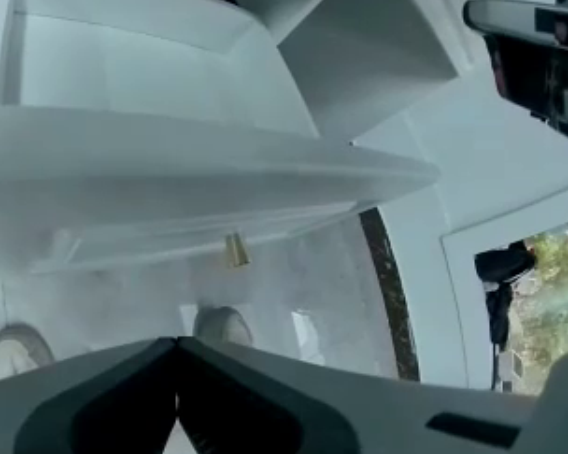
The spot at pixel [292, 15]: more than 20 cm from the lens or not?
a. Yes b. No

a. Yes

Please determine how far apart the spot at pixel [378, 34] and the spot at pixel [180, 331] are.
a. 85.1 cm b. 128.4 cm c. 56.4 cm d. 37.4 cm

a. 85.1 cm

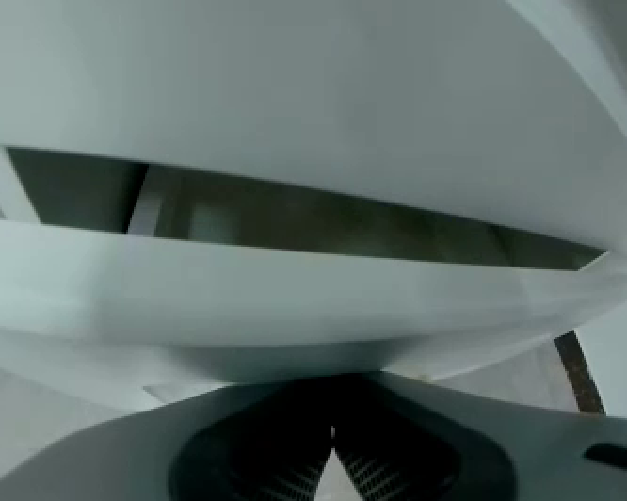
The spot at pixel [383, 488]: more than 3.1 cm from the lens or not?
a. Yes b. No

a. Yes

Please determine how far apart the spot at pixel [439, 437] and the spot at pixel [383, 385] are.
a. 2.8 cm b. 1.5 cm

a. 2.8 cm

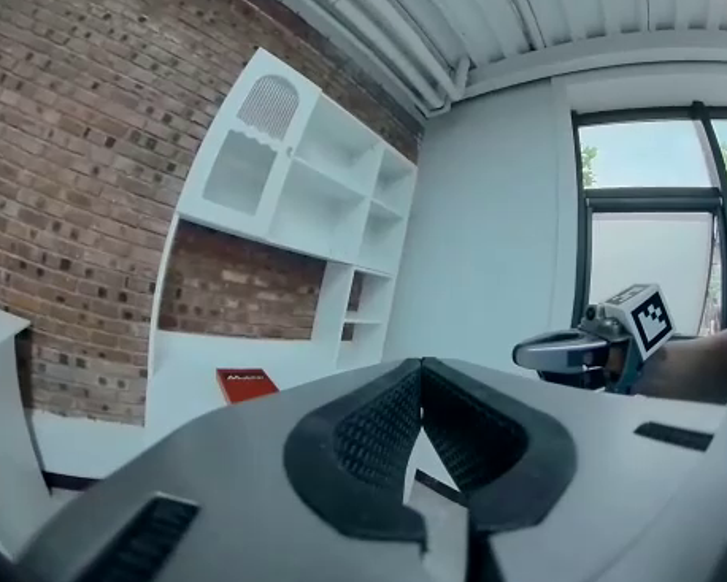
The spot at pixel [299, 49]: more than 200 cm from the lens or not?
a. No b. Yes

a. No

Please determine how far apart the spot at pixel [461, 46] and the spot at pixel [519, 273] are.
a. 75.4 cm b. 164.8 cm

b. 164.8 cm

